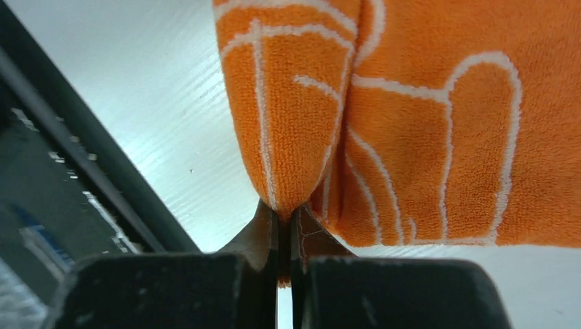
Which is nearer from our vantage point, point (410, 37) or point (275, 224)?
point (275, 224)

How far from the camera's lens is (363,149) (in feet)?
0.458

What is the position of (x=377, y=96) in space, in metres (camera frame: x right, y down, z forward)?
(0.040, -0.031, 0.132)

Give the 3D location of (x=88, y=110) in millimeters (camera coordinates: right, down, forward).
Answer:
(-127, -35, 186)

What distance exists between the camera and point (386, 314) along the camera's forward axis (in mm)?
31

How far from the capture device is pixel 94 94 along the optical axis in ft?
0.591

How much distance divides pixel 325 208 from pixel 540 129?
0.330 ft

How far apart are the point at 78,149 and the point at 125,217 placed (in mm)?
55

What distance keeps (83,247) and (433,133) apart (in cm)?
24.3

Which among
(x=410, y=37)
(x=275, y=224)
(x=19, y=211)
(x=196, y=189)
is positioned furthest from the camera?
(x=19, y=211)

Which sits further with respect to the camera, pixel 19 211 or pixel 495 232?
pixel 19 211

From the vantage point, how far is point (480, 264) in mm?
169

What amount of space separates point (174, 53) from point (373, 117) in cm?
11.3

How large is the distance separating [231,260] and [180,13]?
16.0 cm

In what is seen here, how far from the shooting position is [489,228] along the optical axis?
5.60 inches

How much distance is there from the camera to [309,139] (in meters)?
0.115

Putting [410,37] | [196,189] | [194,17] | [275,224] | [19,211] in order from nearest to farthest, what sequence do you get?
1. [275,224]
2. [410,37]
3. [194,17]
4. [196,189]
5. [19,211]

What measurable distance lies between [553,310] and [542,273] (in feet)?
0.087

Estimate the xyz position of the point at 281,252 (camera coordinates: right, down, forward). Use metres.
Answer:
(-0.002, 0.027, 0.093)

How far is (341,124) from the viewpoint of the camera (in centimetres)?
13.4

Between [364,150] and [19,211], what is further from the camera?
[19,211]

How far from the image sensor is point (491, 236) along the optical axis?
0.143 meters

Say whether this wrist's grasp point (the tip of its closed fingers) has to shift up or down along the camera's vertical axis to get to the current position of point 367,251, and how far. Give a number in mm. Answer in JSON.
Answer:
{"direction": "down", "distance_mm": 34}

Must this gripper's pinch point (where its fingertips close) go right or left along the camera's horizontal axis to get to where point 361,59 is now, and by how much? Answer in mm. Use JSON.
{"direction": "right", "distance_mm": 33}

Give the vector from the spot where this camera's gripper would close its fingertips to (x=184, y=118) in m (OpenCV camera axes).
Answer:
(-0.060, -0.045, 0.025)

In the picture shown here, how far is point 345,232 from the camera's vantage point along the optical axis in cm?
15.0

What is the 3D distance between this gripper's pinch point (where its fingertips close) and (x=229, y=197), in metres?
0.051
